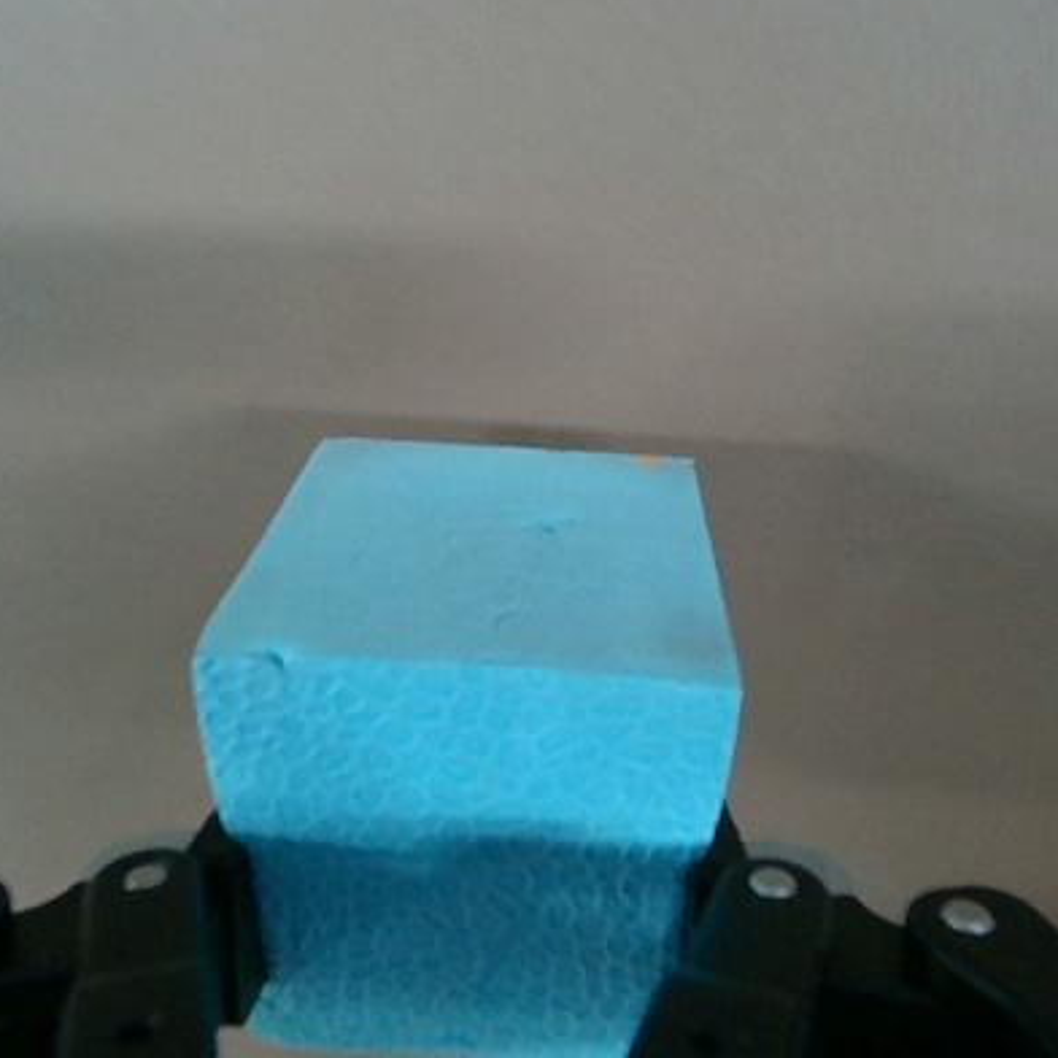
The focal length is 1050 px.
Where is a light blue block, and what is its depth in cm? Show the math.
Location: (468, 678)
Opposite edges: (203, 739), (729, 757)
Span in the image = sqrt((729 - 203)^2 + (757 - 739)^2) = 526 px
Actual span ≈ 5.7 cm
Distance from the camera = focal length * actual span / span in the image = 1050 * 5.7 / 526 = 11.4 cm
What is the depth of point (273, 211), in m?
0.207
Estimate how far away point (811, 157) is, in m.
0.197
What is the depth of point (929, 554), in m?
0.222
